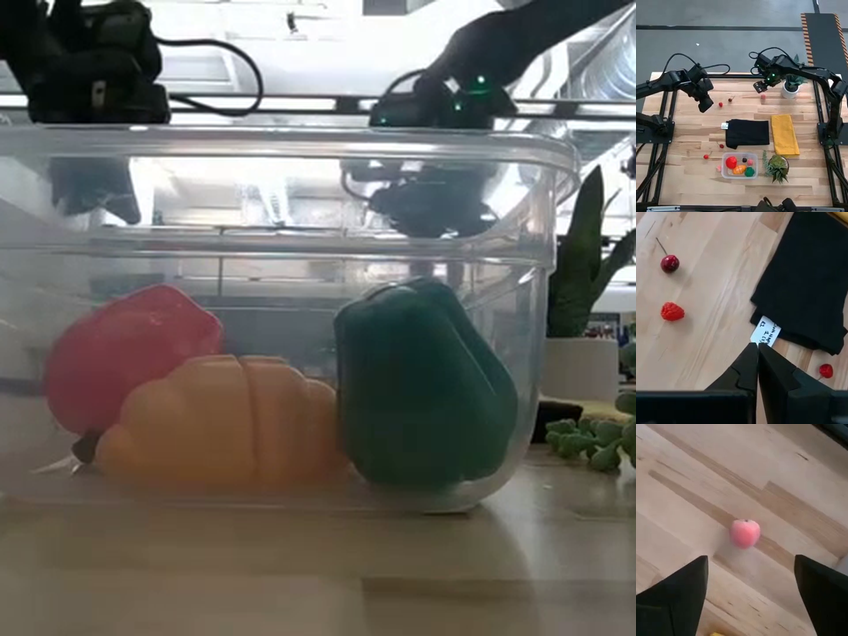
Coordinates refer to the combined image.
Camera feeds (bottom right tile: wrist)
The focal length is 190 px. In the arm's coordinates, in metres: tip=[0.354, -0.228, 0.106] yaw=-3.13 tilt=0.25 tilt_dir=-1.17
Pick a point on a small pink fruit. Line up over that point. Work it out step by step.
Small pink fruit: at (744, 534)
Going straight down, the gripper lands at: (754, 536)
Offset right in the picture ~ -0.010 m
Offset up in the picture ~ 0.002 m
Picture right, in the arm's axes = (cos(yaw), sin(yaw)) = (cos(-3.13), sin(-3.13)) = (-1.000, -0.012)
Picture up, in the arm's axes = (-sin(yaw), cos(yaw)) = (0.012, -1.000)
Move = offset right * picture right + offset up * picture up = -0.010 * (-1.000, -0.012) + 0.002 * (0.012, -1.000) = (0.010, -0.002) m
New position = tip + move = (0.354, -0.228) + (0.010, -0.002) = (0.364, -0.230) m
Distance to move = sqrt(0.010**2 + (-0.002)**2) = 0.010 m
Lined up before moving (within 0.02 m)? 0.010 < 0.02, so yes
